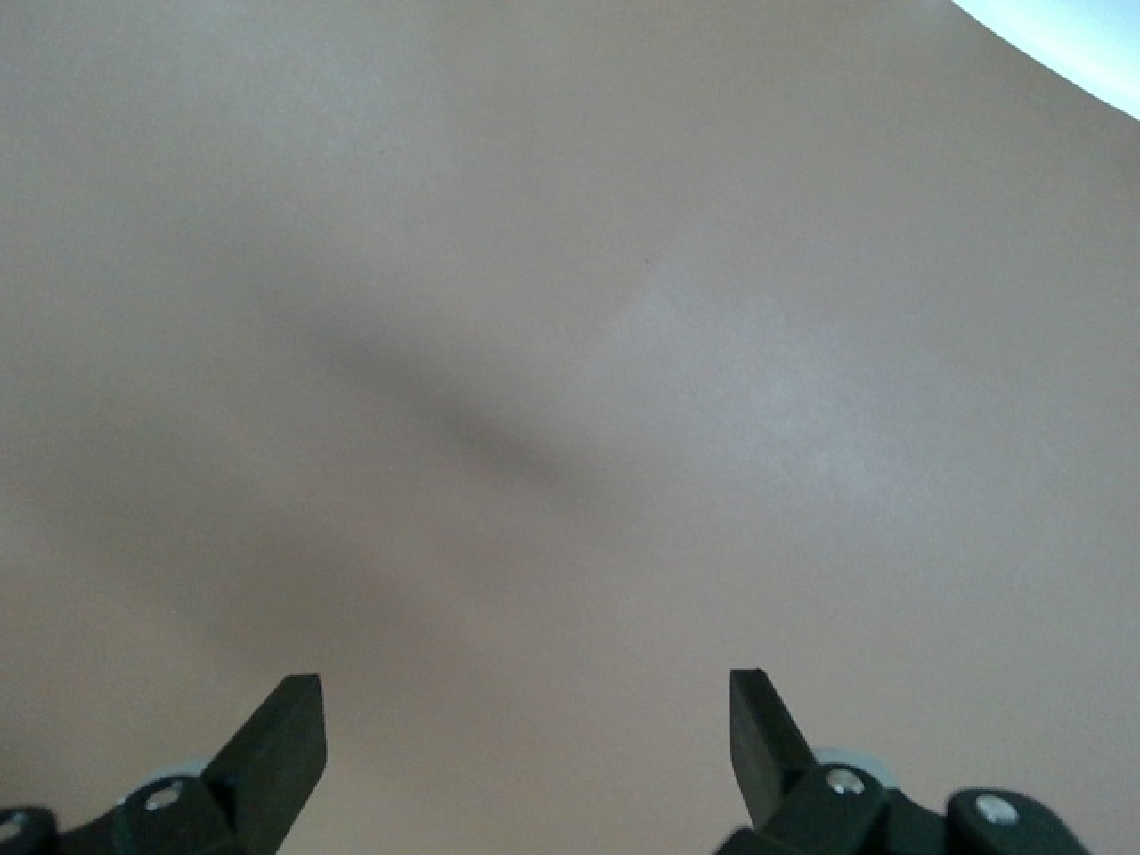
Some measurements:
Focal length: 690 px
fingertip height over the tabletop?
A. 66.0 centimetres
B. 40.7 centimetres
B
